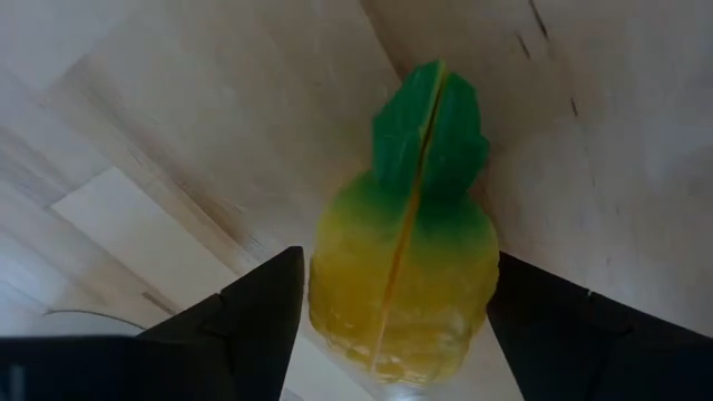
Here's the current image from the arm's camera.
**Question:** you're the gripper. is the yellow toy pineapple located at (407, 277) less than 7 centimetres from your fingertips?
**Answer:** yes

